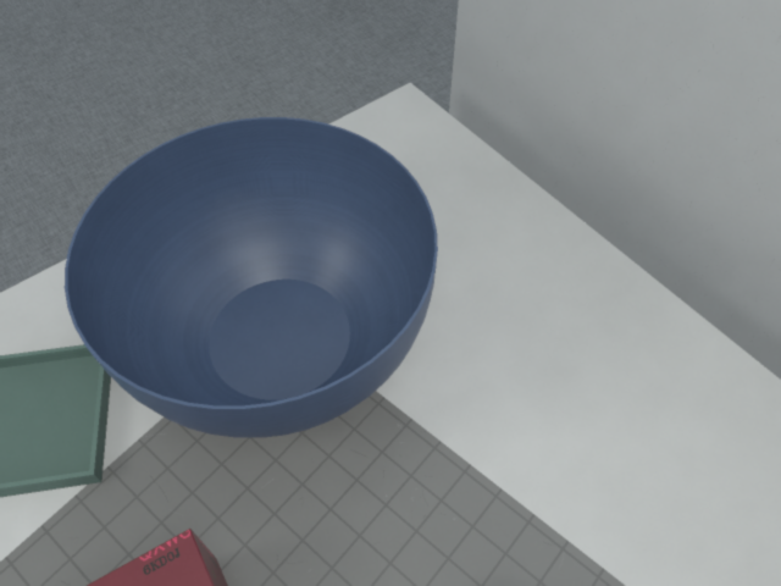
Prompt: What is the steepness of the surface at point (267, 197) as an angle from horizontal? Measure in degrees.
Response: 60

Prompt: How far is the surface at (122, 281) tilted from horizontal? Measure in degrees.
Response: 69

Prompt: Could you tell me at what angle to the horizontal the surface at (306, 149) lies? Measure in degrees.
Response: 85

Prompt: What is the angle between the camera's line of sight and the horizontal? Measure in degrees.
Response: 55

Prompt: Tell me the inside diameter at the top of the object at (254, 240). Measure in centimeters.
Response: 22.4

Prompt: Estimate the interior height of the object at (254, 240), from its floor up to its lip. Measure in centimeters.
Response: 11.4

